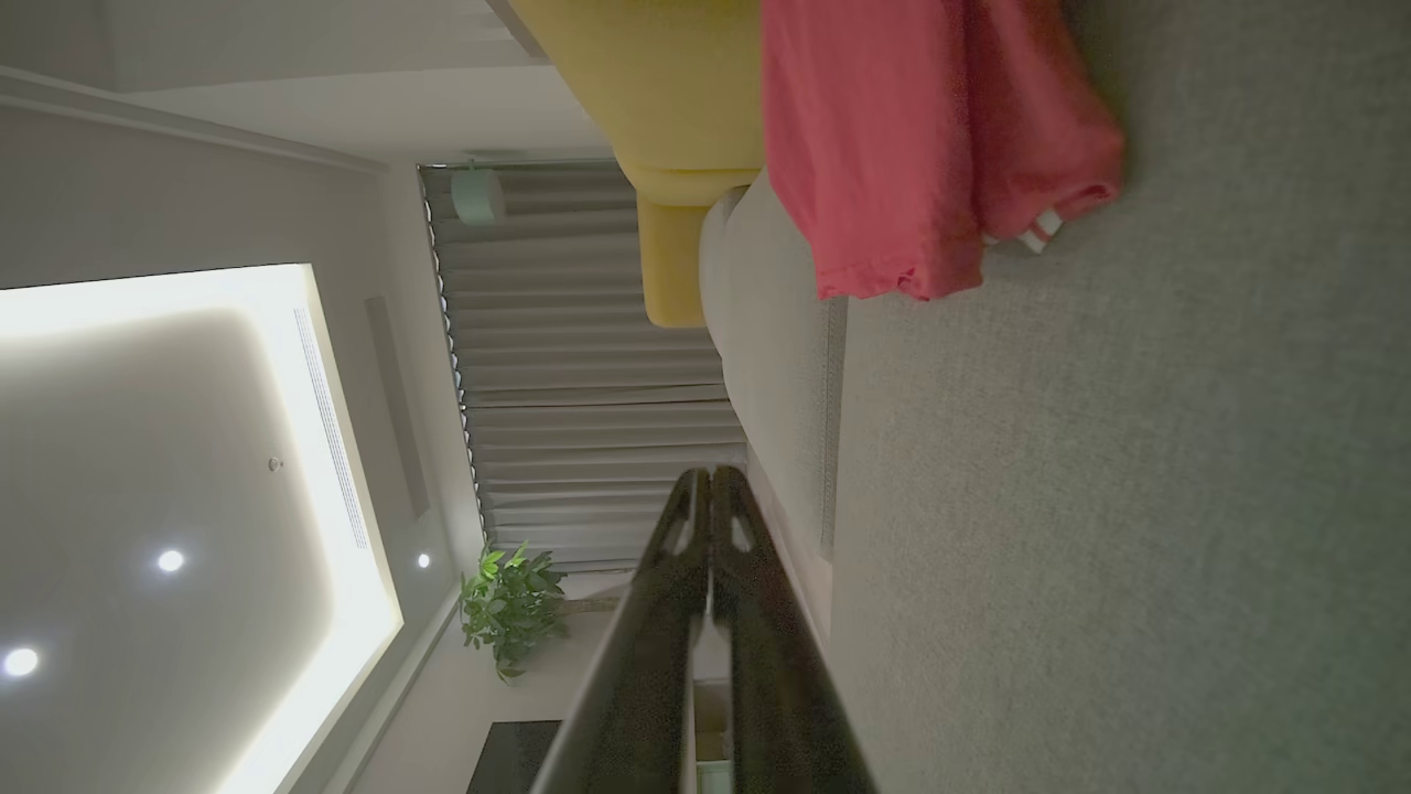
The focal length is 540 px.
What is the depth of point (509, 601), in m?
3.314
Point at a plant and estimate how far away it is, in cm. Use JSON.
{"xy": [512, 597], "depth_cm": 333.0}
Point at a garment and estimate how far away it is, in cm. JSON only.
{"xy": [943, 136], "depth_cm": 14.6}
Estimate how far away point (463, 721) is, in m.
2.959
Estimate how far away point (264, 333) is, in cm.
249.0
